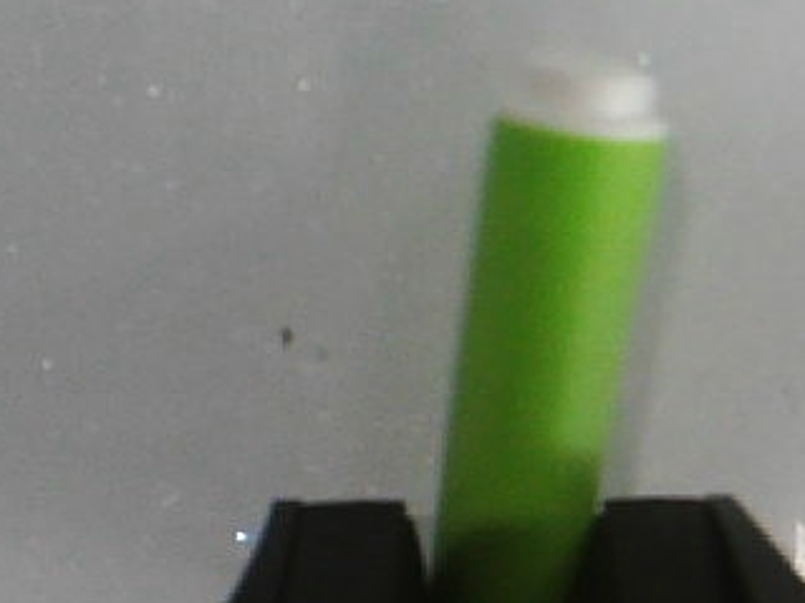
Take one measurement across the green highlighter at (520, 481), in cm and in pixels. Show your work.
Real size ≈ 1.4 cm
Edge pixels: (442, 471), (602, 493)
Size in pixels = √((602 - 442)² + (493 - 471)²) = 162 px
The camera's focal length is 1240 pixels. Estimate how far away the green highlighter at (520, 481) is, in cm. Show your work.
Depth = focal length · real size / size in pixels = 1240 · 1.4 / 162 = 10.7 cm
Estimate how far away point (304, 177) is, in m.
0.120
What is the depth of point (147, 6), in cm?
11.7
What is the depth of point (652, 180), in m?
0.109
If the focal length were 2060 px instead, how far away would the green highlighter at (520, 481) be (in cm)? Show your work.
Depth = focal length · real size / size in pixels = 2060 · 1.4 / 162 = 17.8 cm
